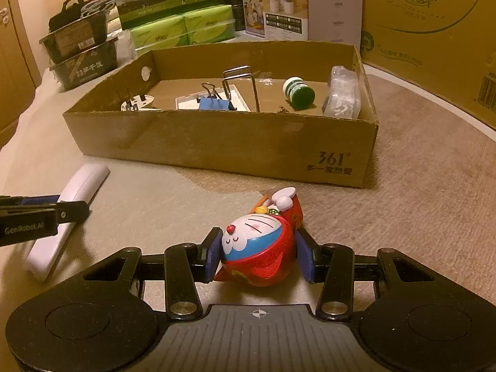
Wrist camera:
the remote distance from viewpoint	21.9 cm
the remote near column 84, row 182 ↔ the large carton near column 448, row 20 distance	50.8 cm
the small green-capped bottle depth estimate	29.2 cm
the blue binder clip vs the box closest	The box
